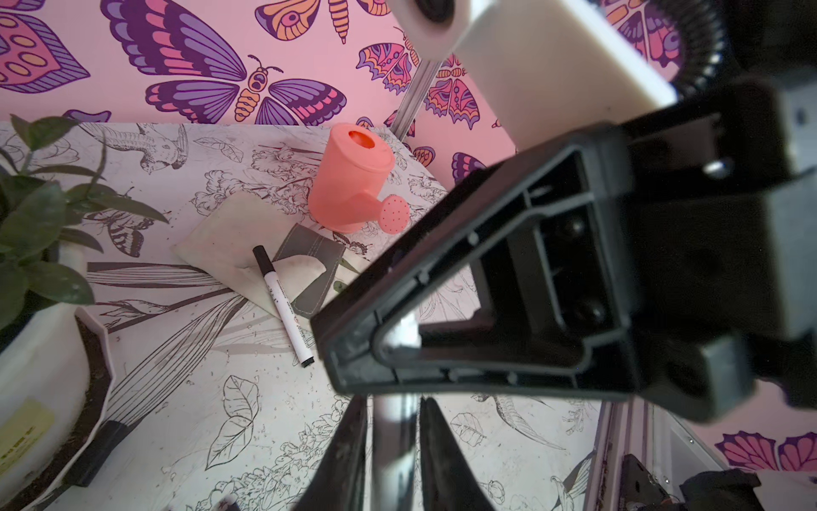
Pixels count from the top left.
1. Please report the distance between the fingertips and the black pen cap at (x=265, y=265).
Around 27.0 centimeters, I'd say.
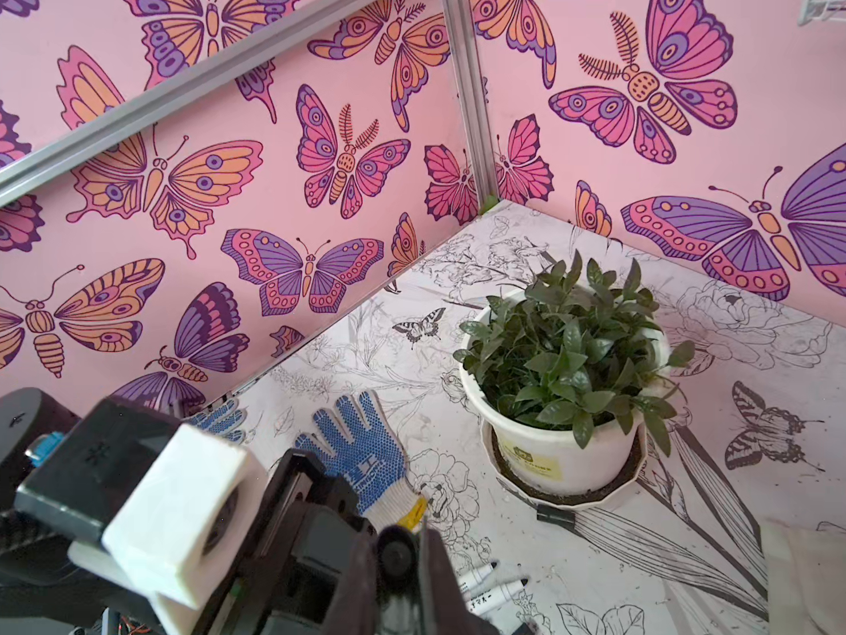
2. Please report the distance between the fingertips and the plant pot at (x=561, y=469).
Around 29.8 centimeters, I'd say.
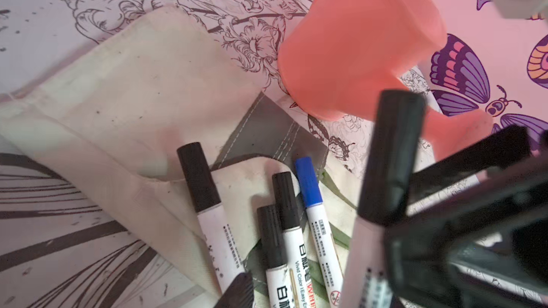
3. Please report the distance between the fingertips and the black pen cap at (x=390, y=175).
Around 5.7 centimeters, I'd say.
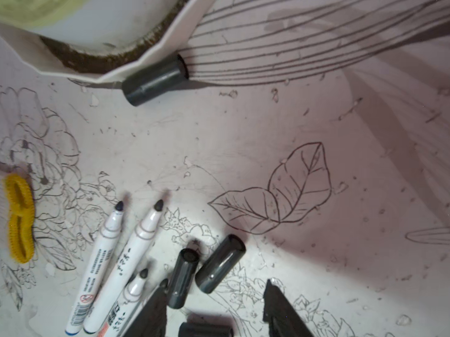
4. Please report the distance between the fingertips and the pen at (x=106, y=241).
Around 8.3 centimeters, I'd say.
